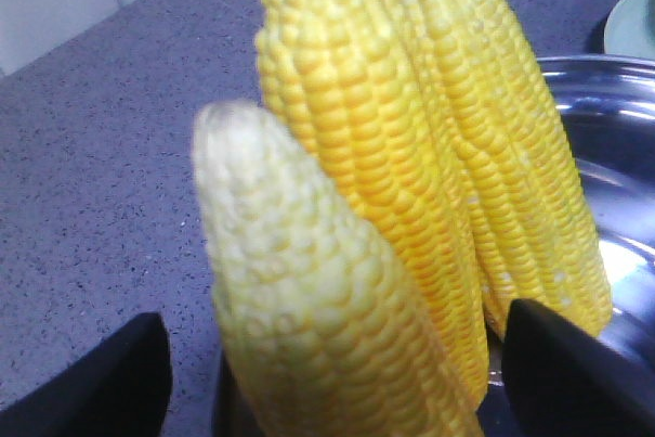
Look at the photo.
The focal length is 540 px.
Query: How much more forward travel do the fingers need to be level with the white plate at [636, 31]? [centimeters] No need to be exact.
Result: 31
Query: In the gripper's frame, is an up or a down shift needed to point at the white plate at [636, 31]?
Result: up
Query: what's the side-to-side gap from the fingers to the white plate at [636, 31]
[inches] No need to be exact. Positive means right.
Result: +9
